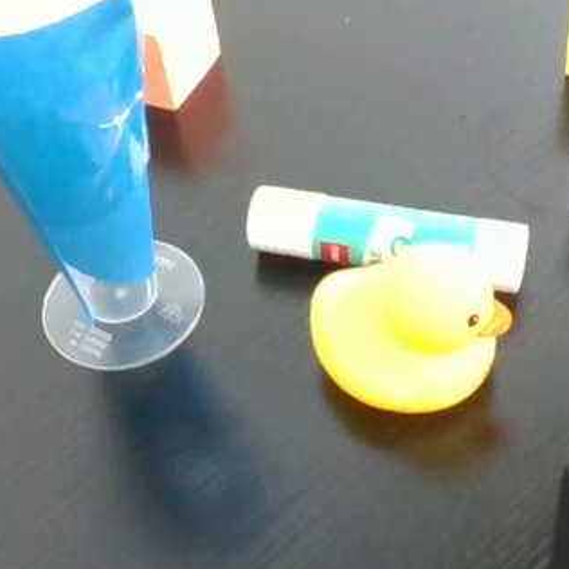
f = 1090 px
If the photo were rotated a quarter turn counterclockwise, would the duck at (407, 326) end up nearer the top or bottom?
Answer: Top.
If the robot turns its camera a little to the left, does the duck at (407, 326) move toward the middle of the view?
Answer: No.
